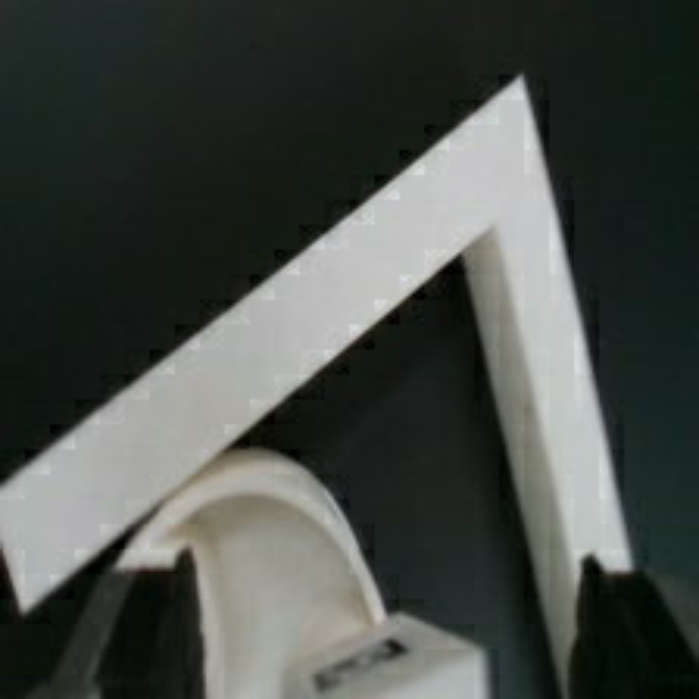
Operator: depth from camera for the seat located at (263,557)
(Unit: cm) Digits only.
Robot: 16.7
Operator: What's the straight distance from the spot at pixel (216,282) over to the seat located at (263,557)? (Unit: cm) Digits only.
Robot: 5.6
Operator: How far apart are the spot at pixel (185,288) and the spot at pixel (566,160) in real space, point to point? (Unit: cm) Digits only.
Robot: 14.8
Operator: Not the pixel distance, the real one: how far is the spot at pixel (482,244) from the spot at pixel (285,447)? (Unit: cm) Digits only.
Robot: 8.0
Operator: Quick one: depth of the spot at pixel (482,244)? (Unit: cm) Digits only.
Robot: 17.1
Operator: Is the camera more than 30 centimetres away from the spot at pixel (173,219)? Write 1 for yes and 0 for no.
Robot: 0
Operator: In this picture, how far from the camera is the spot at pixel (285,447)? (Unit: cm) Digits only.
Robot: 17.7
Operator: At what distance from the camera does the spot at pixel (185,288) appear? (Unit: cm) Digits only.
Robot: 17.0
